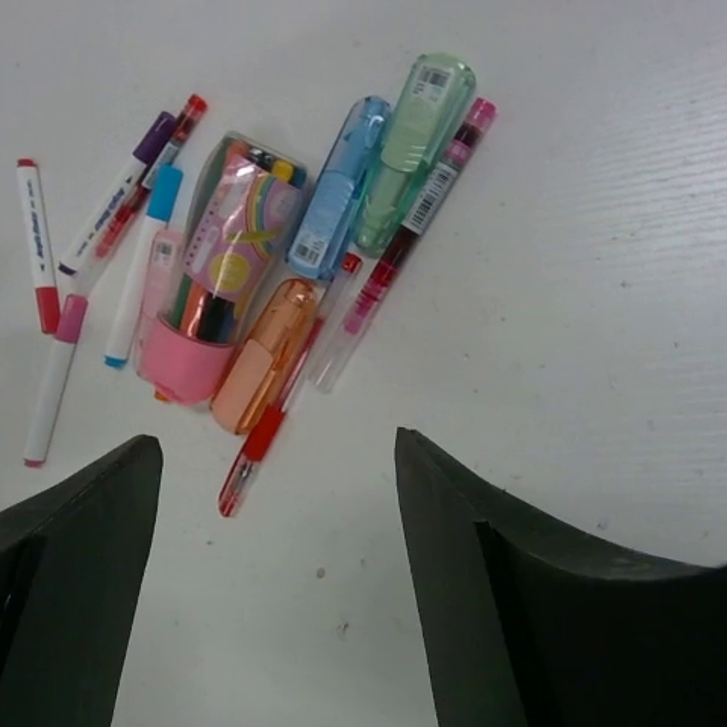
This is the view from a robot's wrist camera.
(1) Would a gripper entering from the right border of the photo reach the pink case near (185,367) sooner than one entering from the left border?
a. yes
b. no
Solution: b
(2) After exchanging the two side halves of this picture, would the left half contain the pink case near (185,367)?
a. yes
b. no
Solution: b
